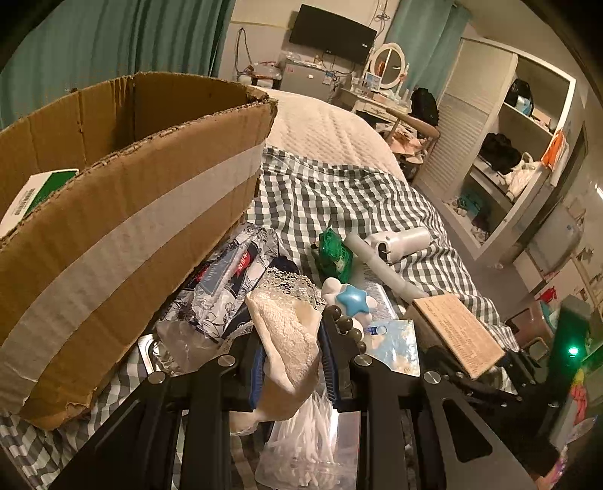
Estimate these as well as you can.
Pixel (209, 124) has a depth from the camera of 100 millimetres.
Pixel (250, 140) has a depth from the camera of 152 millimetres.
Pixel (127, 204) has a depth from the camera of 74 millimetres.
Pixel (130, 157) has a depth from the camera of 65 millimetres.
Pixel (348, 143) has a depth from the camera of 405 millimetres.
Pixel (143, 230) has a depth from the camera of 91 millimetres.
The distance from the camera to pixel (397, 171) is 407 millimetres.
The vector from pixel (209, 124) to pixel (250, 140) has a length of 56 millimetres.
